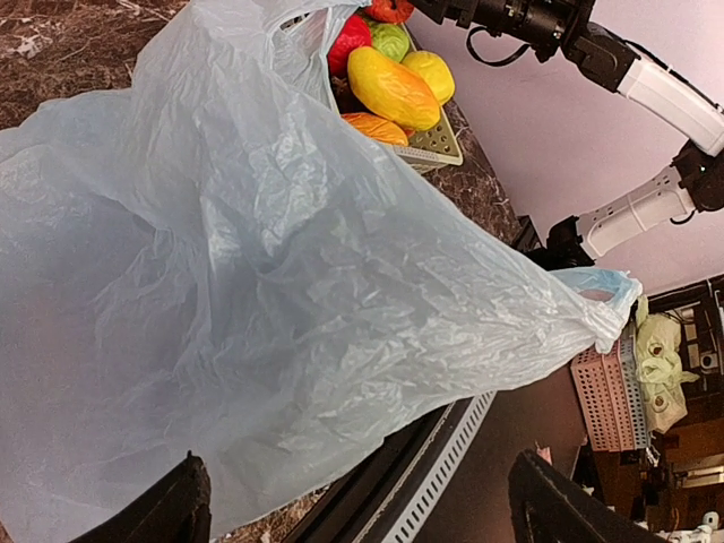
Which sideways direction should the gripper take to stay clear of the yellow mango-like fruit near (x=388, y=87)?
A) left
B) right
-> A
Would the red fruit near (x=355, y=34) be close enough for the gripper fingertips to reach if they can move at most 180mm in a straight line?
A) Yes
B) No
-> B
